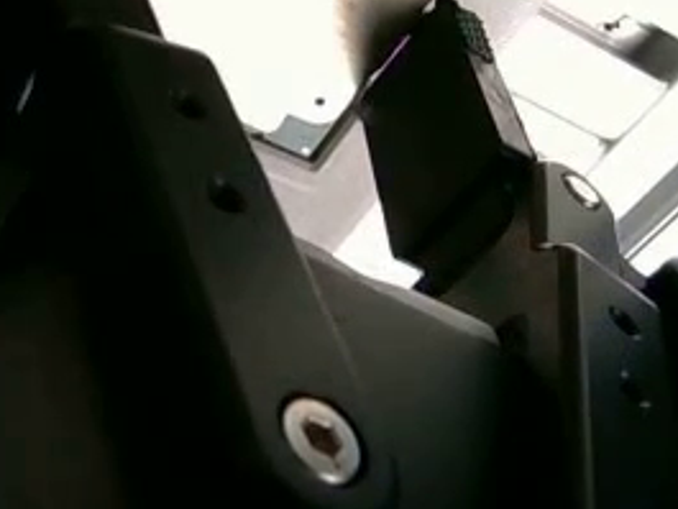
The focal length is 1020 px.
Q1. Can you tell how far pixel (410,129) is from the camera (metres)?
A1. 0.149 meters

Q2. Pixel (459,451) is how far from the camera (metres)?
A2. 0.088 meters

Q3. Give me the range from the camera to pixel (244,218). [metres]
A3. 0.083 meters

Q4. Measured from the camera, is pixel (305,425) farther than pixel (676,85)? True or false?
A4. false

